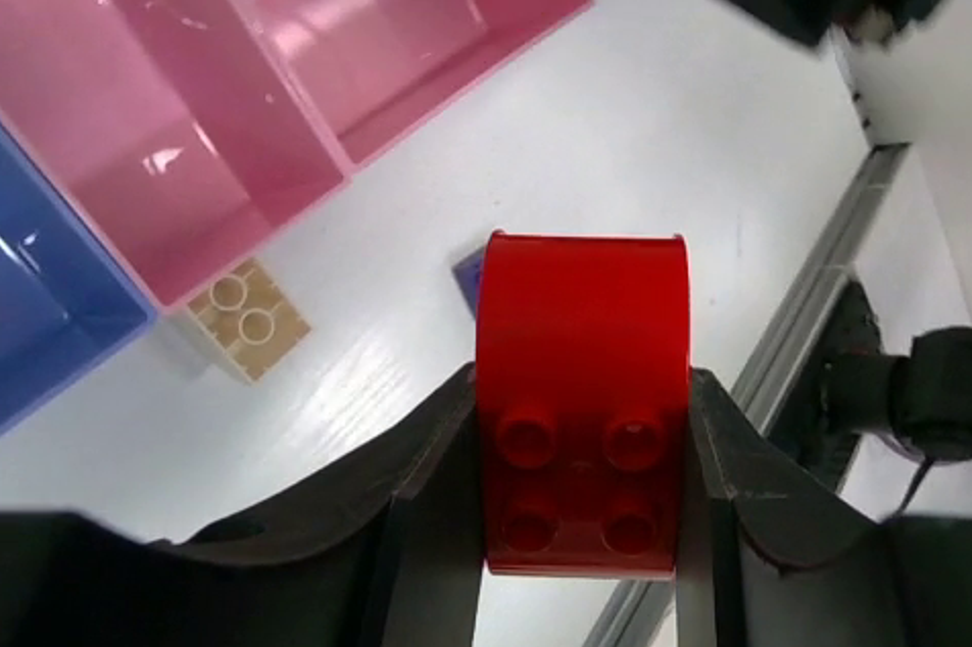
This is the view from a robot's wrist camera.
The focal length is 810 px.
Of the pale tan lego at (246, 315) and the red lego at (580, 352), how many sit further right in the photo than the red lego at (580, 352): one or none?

none

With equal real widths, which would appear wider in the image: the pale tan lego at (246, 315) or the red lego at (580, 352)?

the red lego

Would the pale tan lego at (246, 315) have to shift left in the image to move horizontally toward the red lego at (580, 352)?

no

